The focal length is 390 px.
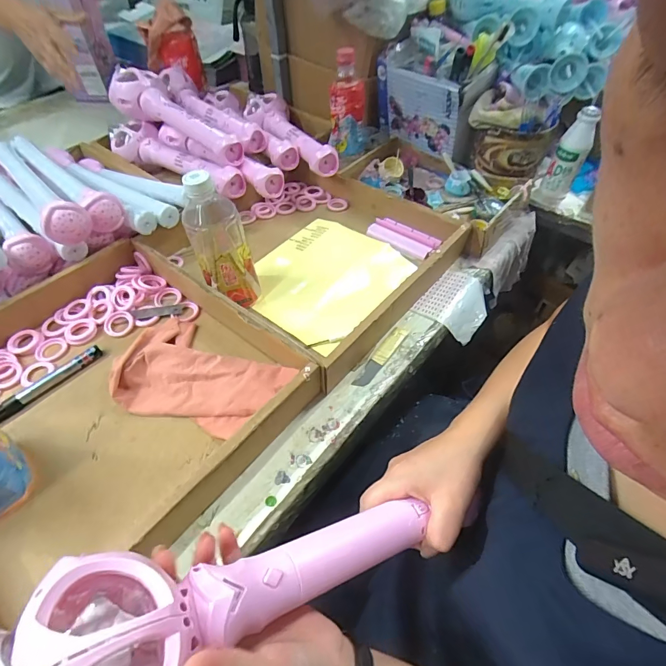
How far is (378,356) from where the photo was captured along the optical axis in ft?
1.629

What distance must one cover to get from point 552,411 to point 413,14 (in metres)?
0.774

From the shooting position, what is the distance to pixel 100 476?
403 millimetres

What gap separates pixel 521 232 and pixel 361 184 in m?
0.294

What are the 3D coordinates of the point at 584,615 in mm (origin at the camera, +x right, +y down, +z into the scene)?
(126, 142, 195)

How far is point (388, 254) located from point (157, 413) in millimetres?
393

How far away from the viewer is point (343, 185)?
0.711 metres

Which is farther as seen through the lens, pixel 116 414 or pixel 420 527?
pixel 116 414

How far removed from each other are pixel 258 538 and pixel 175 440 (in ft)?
0.458

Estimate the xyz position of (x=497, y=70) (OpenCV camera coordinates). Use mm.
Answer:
(291, -462, 685)

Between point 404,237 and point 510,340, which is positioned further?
point 510,340

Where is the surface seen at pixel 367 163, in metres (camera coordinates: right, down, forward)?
(0.066, -0.324, 0.744)

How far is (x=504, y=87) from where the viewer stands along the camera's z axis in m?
0.665

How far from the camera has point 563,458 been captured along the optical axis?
0.252m

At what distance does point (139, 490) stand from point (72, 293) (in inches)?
12.23

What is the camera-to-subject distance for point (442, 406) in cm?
53.1

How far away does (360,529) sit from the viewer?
0.294m

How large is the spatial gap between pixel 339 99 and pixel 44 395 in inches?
25.40

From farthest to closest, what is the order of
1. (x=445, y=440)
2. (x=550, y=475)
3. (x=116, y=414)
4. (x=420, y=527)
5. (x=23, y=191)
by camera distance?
(x=23, y=191), (x=116, y=414), (x=445, y=440), (x=420, y=527), (x=550, y=475)

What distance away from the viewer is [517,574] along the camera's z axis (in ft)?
0.764

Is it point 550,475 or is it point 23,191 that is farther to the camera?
point 23,191

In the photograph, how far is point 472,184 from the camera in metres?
0.684

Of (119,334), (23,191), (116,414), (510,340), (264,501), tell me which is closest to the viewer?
(264,501)
